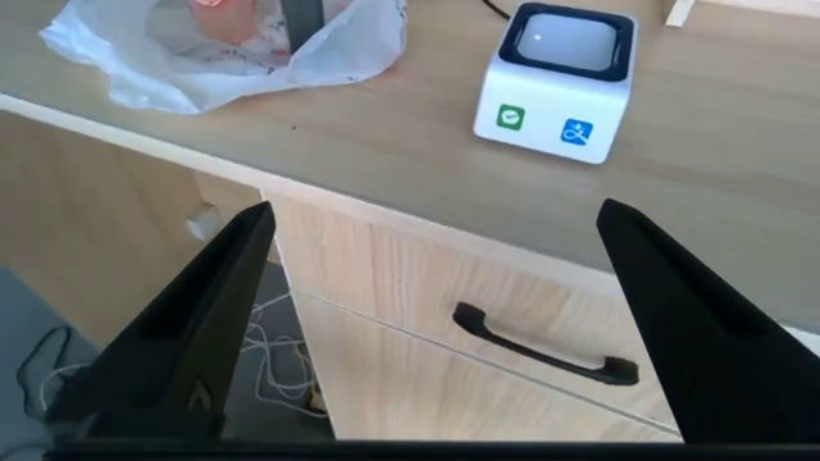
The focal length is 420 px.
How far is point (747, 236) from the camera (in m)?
0.269
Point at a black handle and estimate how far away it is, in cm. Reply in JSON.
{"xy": [545, 355], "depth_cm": 30.6}
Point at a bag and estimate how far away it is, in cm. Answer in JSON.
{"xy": [231, 51], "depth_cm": 38.7}
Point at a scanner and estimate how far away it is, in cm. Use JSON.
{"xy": [557, 80], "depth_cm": 27.4}
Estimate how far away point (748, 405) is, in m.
0.071
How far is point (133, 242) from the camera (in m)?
1.185
